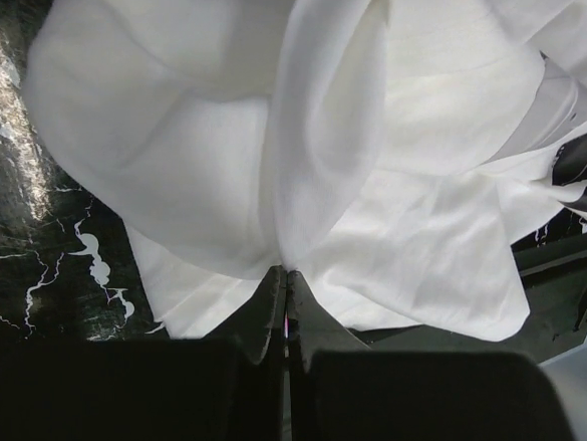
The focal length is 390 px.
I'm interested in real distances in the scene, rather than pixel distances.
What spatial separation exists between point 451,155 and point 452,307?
122 millimetres

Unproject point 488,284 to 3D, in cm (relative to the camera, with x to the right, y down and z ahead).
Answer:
(12.7, 4.2, 25.3)

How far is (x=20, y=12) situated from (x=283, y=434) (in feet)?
0.951

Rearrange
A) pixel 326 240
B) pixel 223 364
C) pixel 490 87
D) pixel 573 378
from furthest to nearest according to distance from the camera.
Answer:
1. pixel 573 378
2. pixel 326 240
3. pixel 490 87
4. pixel 223 364

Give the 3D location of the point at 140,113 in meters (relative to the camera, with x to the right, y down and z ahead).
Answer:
(-0.050, -0.035, 0.127)

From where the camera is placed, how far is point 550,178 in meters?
0.267

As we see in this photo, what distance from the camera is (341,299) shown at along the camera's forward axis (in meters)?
0.238

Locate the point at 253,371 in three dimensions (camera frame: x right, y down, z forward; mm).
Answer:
(-5, 17, 44)

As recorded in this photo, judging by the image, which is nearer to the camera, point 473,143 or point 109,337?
point 473,143

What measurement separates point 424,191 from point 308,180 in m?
0.131

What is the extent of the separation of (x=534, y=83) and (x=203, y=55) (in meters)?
0.138

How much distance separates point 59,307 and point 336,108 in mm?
158

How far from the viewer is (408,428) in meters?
0.030

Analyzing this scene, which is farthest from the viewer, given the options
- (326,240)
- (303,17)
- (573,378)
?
(573,378)

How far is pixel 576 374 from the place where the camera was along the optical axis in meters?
0.478

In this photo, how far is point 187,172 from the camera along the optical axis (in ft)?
0.432

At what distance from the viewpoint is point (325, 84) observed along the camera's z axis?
120mm

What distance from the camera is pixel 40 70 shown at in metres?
0.118

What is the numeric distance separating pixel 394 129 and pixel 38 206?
0.495ft

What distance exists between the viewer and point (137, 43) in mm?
129

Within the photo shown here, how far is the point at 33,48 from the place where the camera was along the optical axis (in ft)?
0.387

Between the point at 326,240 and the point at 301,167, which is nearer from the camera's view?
the point at 301,167
